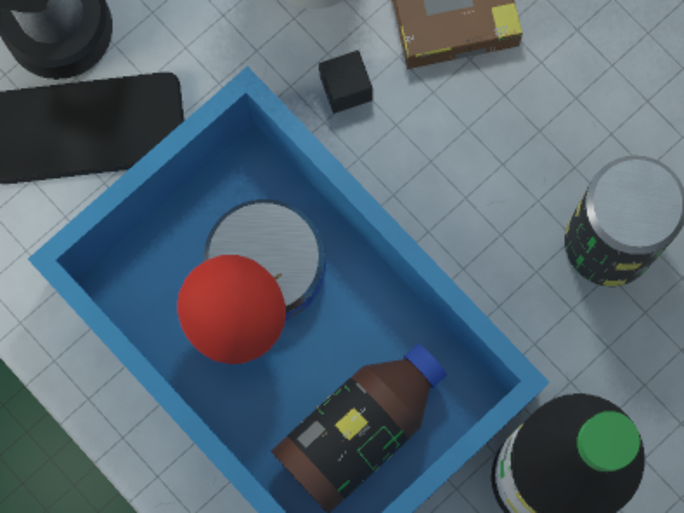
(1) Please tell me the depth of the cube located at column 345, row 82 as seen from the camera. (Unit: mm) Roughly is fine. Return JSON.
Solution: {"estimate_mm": 1116}
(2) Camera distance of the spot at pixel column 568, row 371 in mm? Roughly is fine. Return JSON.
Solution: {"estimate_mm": 1102}
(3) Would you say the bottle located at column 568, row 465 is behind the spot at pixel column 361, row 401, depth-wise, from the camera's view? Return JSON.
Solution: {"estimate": false}
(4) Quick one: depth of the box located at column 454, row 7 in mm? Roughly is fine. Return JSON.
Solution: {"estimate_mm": 1129}
